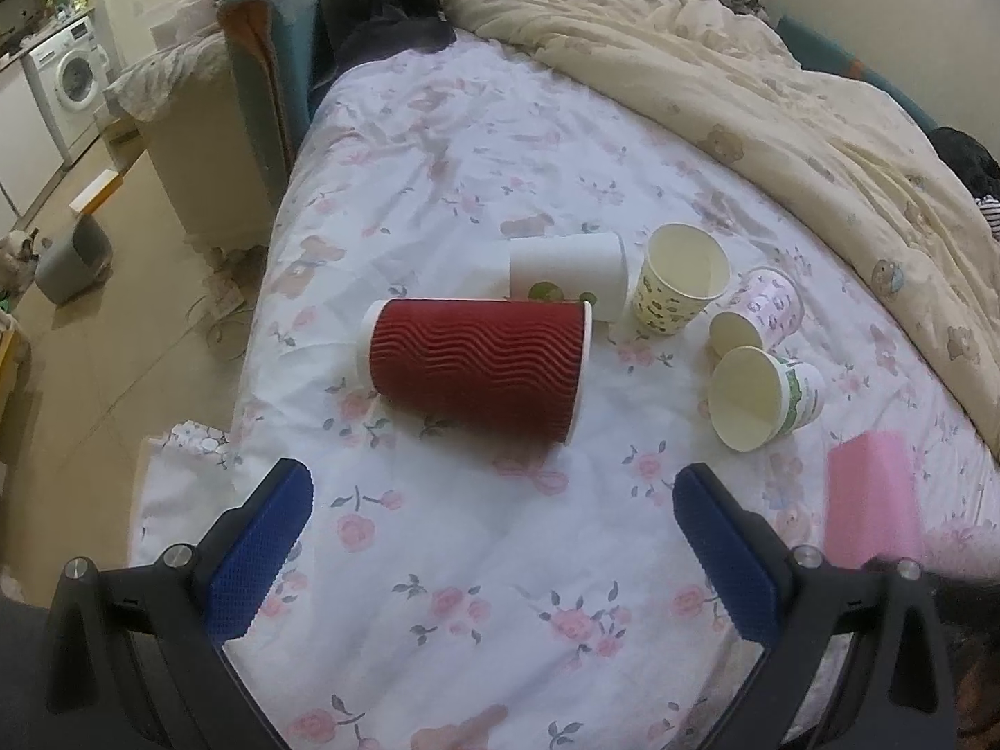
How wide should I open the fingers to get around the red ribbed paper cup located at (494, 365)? 0.069 m.
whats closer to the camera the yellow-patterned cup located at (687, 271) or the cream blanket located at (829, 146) The yellow-patterned cup.
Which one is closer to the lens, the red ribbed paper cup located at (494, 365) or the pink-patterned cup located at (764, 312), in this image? The red ribbed paper cup.
